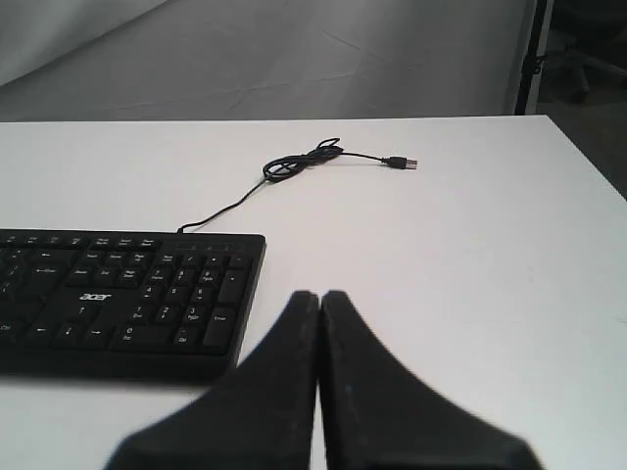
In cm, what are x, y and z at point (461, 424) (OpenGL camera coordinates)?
(1.9, -2.6, -6.1)

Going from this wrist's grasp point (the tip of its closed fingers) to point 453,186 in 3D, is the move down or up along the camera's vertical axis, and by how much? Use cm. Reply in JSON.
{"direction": "up", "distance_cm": 6.5}

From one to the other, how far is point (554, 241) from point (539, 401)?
181 millimetres

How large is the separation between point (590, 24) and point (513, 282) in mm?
2891

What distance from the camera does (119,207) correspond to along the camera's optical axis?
494 millimetres

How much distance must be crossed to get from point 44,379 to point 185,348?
3.83 inches

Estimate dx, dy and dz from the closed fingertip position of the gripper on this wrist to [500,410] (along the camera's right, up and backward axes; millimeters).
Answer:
(112, -85, -175)

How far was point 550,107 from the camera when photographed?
2.701 meters

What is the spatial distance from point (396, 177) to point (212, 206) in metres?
0.205

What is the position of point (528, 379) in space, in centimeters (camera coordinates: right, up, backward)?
(13.9, -10.6, -31.4)

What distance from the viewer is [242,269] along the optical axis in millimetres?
372

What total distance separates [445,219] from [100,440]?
337 mm

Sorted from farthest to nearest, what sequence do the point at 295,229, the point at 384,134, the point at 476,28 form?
the point at 476,28
the point at 384,134
the point at 295,229

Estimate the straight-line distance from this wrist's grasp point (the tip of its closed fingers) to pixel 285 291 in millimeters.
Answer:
269

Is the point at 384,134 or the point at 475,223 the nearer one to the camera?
the point at 475,223

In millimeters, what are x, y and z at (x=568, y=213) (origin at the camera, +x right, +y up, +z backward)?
(248, 2, -473)

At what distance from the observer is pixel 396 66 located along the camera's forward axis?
1.071 m

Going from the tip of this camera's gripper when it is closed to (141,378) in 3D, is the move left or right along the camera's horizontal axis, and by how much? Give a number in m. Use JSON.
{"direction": "left", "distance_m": 0.111}

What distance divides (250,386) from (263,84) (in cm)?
106.4

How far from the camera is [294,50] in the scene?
1046 millimetres

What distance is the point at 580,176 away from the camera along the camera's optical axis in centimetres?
53.2

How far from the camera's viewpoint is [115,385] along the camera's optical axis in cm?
31.5

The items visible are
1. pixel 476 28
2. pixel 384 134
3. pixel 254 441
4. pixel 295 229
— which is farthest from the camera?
pixel 476 28

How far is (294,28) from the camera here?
3.355 ft

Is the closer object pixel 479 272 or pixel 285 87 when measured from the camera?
pixel 479 272

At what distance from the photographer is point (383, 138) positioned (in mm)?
627
